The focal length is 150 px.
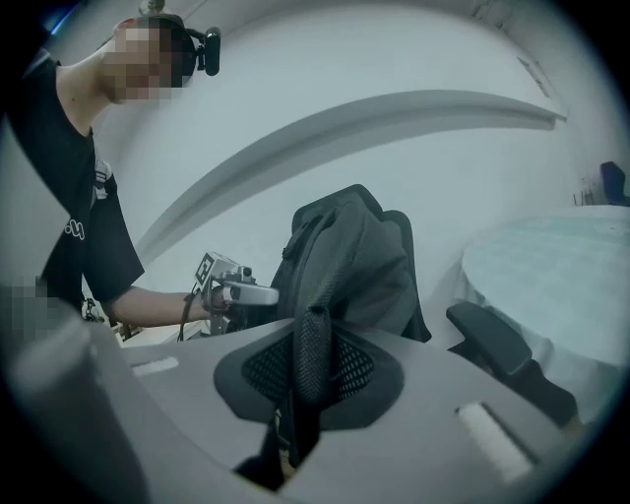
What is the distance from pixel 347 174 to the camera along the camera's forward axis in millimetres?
615

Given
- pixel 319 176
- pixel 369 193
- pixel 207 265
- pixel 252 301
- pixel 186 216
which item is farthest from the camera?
pixel 186 216

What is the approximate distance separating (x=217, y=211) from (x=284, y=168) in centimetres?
44.4

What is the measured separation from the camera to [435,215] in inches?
22.24

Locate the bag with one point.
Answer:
[345,257]

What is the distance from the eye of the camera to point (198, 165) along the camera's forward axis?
555 mm

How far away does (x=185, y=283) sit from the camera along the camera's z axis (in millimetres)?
797

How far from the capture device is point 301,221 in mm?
597

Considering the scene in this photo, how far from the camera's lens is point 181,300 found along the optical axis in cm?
25.0

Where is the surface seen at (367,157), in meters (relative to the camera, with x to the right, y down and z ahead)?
(0.233, -0.422, 0.595)

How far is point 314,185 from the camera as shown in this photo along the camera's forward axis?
25.09 inches

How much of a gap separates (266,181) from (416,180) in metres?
0.711

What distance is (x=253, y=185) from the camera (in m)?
0.681

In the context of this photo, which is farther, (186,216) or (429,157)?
(186,216)

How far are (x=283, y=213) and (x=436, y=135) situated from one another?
2.910ft

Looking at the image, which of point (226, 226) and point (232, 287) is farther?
point (226, 226)

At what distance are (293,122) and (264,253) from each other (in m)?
0.581

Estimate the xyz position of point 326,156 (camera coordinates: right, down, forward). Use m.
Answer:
(0.045, -0.432, 0.621)
